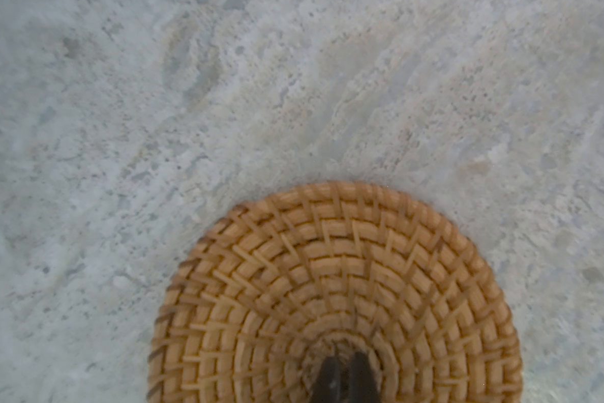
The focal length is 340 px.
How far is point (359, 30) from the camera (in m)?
0.106
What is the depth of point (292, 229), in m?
0.100
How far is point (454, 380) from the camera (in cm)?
9.8
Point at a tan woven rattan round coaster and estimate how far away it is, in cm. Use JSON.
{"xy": [334, 283], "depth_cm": 9.9}
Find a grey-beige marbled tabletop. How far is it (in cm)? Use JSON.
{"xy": [334, 24], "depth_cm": 10.6}
